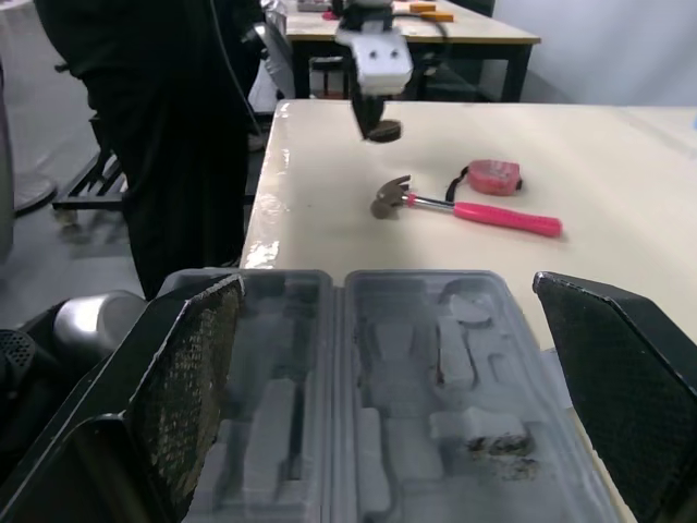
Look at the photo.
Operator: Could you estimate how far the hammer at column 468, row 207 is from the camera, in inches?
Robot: 16.1 inches
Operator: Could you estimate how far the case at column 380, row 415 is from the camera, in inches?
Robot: 9.2 inches
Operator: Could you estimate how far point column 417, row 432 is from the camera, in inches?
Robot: 8.9 inches
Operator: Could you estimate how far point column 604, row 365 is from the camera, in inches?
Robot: 2.9 inches
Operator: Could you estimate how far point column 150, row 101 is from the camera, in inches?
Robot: 31.9 inches
